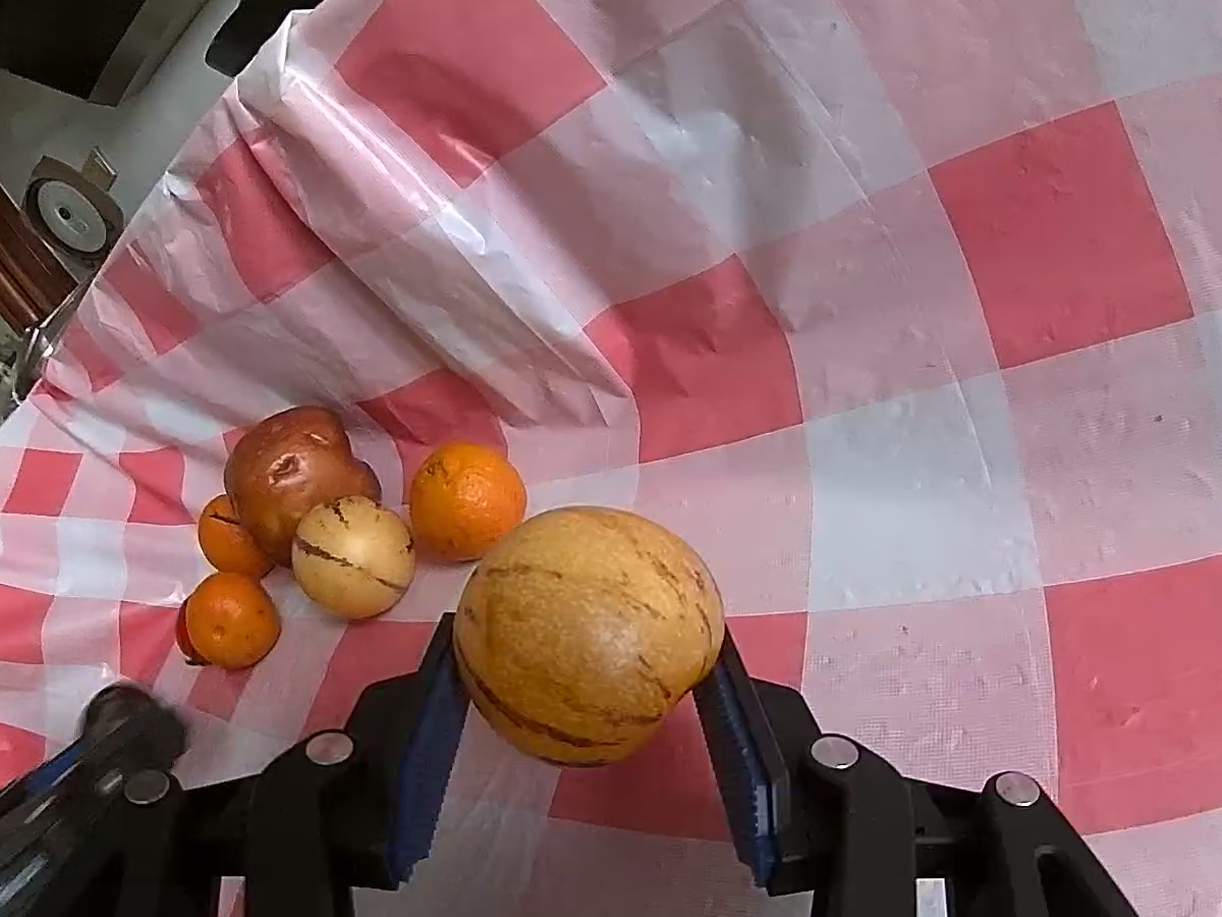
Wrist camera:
Operator: If I push the brown fruit at pixel 292,460 from its left side, will it move away from the centre or toward the centre of the photo?
Robot: Toward the centre
Operator: Which would survive longer if the image were gradually cropped from the left: the brown fruit at pixel 292,460 or the striped golden fruit at pixel 587,626?
Robot: The striped golden fruit
Operator: Ranking the objects by how close they appear to the image's bottom edge, closest first, does the striped golden fruit at pixel 587,626 rank above the brown fruit at pixel 292,460?
Robot: Yes
Operator: Suppose the brown fruit at pixel 292,460 and the striped golden fruit at pixel 587,626 traded spots. Would the brown fruit at pixel 292,460 then be farther from the camera than the striped golden fruit at pixel 587,626?
Robot: No
